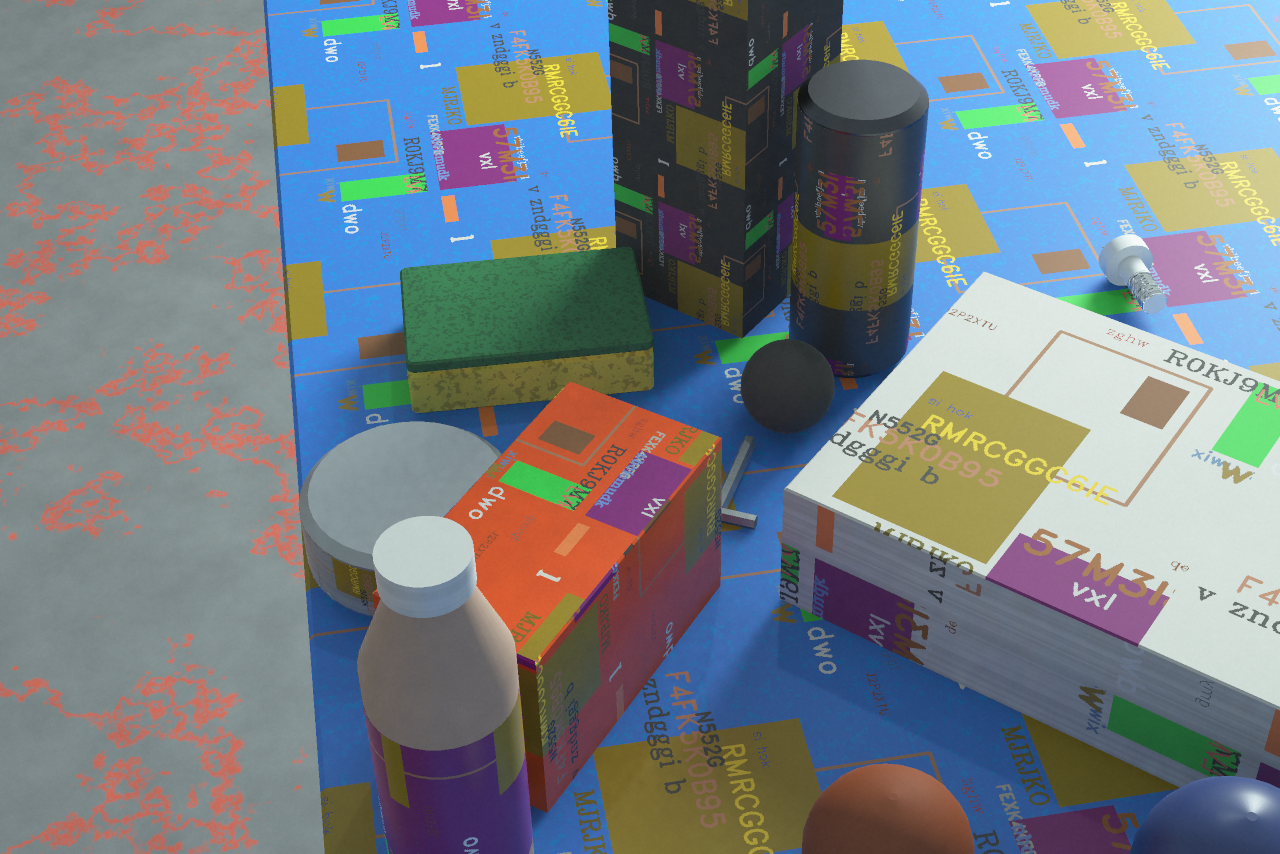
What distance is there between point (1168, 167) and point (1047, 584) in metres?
0.366

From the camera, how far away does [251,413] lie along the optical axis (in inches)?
76.46

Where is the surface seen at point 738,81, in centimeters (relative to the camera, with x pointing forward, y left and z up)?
(83.5, -4.0, 14.1)

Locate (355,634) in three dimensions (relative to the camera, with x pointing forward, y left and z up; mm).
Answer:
(793, 110, -80)

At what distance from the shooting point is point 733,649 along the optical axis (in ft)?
2.571

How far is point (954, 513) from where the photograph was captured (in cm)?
75.1

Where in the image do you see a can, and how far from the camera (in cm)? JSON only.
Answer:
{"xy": [857, 213], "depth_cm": 83.7}

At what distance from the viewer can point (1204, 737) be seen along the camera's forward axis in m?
0.707

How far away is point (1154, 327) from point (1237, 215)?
0.330 feet

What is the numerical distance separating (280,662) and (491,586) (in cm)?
104.5

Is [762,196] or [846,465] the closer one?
[846,465]

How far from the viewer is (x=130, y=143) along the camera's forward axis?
2.289m

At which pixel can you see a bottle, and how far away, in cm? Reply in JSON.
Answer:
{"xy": [442, 700], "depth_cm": 62.0}

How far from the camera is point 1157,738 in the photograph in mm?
721

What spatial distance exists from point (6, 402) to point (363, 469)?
1.253 meters

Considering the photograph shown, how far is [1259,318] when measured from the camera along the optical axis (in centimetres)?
92.7

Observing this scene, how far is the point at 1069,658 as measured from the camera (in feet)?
2.377

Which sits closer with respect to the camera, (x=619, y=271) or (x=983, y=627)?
(x=983, y=627)

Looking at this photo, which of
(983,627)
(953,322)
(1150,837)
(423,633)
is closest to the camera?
(423,633)
